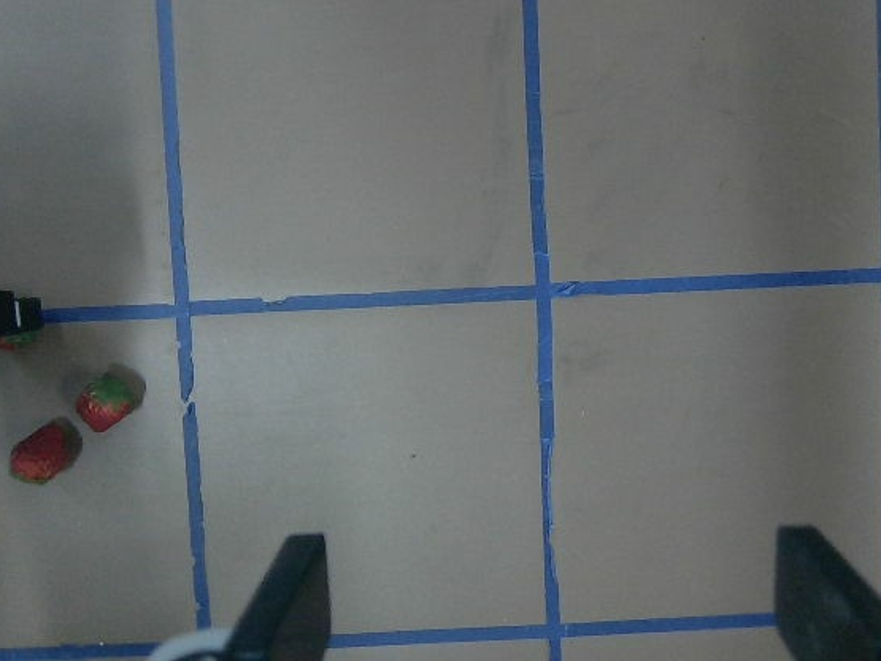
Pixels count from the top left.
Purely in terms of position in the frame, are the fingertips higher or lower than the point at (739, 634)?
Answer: The fingertips are higher in the frame.
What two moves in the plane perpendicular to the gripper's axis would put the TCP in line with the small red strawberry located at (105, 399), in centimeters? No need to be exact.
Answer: Move the gripper 26 cm left and 5 cm down.
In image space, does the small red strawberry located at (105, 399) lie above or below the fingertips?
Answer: The small red strawberry located at (105, 399) appears above the fingertips in the 2D image.
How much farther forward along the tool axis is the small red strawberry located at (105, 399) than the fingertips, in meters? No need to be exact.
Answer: It's 0.31 m.
